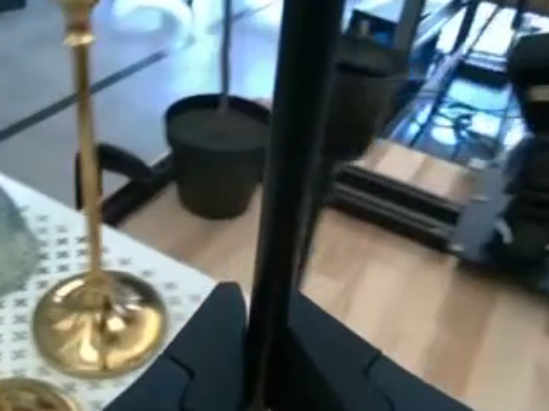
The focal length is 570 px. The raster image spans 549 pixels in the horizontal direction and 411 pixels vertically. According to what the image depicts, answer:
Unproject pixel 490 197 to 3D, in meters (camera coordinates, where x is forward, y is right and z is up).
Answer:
(0.664, 0.238, 0.008)

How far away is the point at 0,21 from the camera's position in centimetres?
328.6

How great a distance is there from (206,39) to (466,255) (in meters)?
3.10

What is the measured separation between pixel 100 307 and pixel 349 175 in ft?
1.57

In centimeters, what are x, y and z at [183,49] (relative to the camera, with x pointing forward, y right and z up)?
(327.8, -53.6, 91.1)

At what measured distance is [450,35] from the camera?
2.99 metres

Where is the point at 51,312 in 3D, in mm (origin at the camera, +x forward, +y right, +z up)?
(266, -110, -53)

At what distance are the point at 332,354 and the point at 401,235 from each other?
584 mm

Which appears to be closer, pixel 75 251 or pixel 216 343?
pixel 216 343

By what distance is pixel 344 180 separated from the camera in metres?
0.70

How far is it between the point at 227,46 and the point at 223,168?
12.0cm

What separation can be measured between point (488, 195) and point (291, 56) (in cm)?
65.1

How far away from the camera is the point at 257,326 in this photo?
0.277 ft

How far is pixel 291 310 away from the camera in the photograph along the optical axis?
92 mm

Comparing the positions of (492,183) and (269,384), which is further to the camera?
(492,183)

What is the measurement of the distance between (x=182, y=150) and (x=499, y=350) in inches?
13.75

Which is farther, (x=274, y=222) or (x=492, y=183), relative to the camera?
(x=492, y=183)

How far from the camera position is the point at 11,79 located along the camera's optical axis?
106.84 inches

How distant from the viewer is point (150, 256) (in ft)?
1.06

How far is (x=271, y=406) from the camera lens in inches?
3.59

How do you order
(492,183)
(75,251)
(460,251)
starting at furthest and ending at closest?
1. (492,183)
2. (460,251)
3. (75,251)

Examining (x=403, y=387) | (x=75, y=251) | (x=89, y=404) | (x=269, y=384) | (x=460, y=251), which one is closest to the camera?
(x=403, y=387)

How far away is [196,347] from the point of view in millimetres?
76
